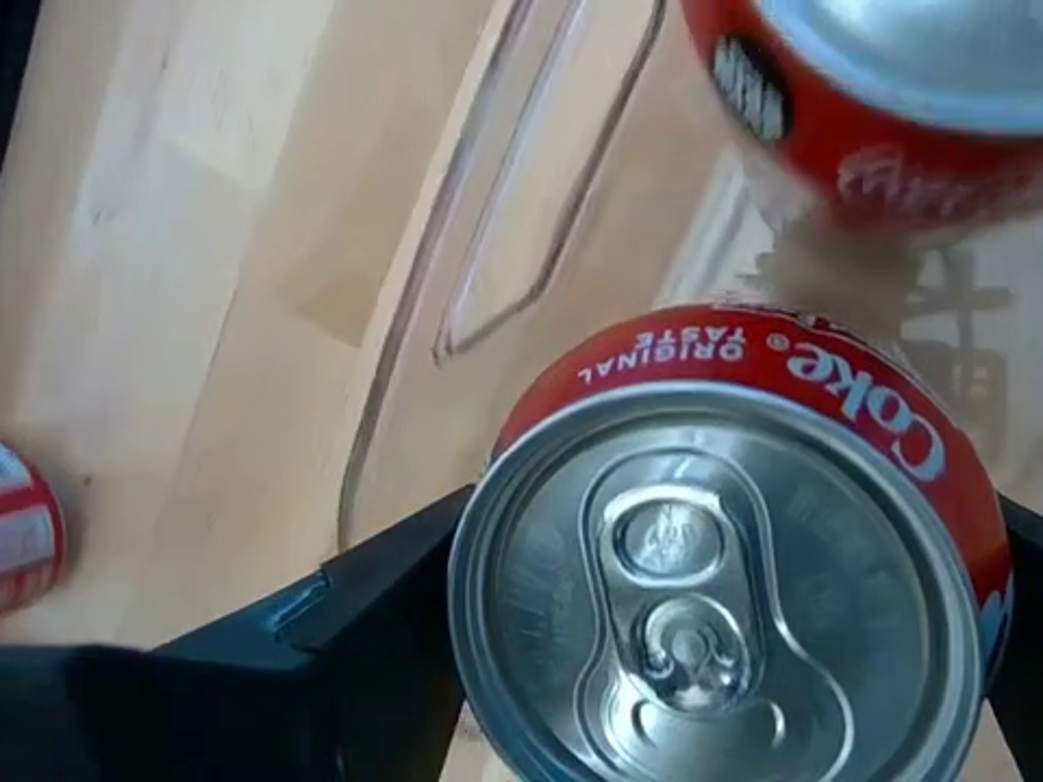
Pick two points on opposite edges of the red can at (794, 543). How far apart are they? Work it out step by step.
Actual size ≈ 5.7 cm
Opposite edges: (453, 543), (1007, 543)
Apparent size = 1007 − 453 = 554 px
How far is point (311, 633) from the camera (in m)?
0.06
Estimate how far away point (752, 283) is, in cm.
18.6
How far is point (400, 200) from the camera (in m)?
0.20
